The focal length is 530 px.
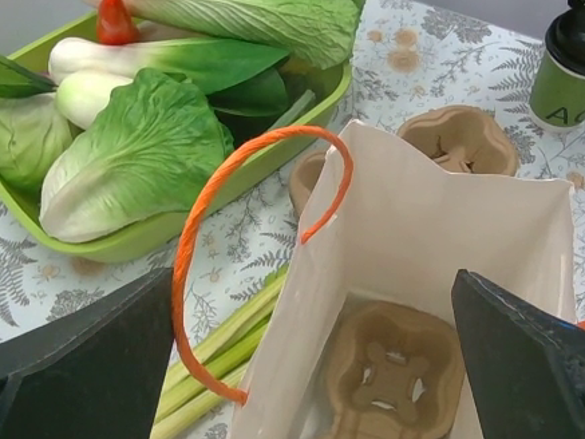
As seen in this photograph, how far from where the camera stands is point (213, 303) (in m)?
0.502

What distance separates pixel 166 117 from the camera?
16.57 inches

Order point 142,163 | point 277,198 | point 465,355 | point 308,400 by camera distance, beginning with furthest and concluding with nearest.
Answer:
point 277,198 → point 308,400 → point 142,163 → point 465,355

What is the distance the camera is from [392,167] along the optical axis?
0.860 feet

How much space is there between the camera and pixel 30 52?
0.576 meters

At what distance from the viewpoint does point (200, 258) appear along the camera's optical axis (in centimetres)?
52.6

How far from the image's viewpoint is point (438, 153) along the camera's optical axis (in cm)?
53.7

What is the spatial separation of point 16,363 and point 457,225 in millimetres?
238

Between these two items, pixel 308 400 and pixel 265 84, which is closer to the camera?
pixel 308 400

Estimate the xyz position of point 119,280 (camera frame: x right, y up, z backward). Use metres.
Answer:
(-0.167, -0.059, -0.520)

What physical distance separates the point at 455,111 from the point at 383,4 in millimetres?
261

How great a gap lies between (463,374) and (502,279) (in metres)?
0.175

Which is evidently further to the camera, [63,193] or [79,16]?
[79,16]

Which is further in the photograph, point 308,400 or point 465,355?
point 308,400

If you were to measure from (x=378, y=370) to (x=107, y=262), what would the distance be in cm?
26.8

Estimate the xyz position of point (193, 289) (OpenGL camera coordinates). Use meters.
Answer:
(-0.094, -0.067, -0.510)

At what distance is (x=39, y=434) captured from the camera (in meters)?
0.079

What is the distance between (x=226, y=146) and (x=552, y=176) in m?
0.351

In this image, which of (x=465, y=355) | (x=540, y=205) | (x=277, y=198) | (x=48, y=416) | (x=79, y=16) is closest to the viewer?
(x=48, y=416)

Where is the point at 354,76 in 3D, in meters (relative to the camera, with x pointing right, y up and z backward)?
(0.075, 0.173, -0.636)

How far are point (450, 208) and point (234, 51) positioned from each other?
0.305 metres

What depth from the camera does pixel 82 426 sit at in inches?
3.65

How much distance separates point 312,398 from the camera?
450 millimetres
